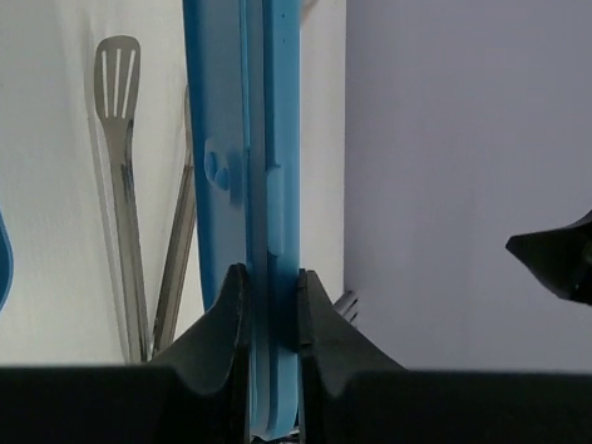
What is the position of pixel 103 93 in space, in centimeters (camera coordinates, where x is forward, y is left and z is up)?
(32.7, 13.1, 8.8)

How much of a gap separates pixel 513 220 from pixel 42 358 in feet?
2.397

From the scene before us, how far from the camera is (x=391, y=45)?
32.54 inches

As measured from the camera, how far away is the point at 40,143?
0.296 meters

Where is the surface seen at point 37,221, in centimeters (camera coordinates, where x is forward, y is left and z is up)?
(29.9, 16.1, 0.0)

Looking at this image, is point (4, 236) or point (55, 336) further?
point (55, 336)

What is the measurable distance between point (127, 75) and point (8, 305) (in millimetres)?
161

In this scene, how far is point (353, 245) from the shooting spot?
94.1cm

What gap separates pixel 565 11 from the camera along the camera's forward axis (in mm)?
716

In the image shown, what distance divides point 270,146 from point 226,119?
0.089ft

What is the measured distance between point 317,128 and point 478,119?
0.291m

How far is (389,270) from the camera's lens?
36.44 inches

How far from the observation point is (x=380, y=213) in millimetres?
905

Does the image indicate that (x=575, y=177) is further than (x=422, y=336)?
No

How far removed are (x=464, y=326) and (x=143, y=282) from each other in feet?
2.205

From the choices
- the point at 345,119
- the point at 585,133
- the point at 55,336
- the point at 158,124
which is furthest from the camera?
the point at 345,119

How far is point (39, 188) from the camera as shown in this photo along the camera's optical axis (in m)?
0.299

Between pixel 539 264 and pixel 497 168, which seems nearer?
pixel 539 264

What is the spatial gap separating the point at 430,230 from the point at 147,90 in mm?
623

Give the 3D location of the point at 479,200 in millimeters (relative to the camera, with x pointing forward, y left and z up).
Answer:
(829, -310, 37)

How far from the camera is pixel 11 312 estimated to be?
0.289m

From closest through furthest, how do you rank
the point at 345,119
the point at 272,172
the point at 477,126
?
the point at 272,172
the point at 477,126
the point at 345,119

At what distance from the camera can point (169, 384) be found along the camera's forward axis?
40 millimetres
